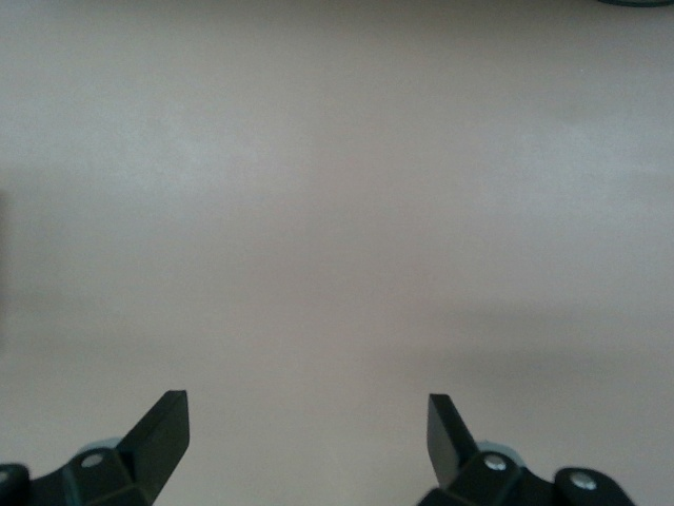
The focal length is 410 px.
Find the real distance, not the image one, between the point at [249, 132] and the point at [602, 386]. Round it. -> 63 cm.
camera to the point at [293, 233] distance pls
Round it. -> 58 cm.
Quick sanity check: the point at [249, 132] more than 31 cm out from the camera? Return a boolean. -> True
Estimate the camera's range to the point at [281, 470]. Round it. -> 61 cm.
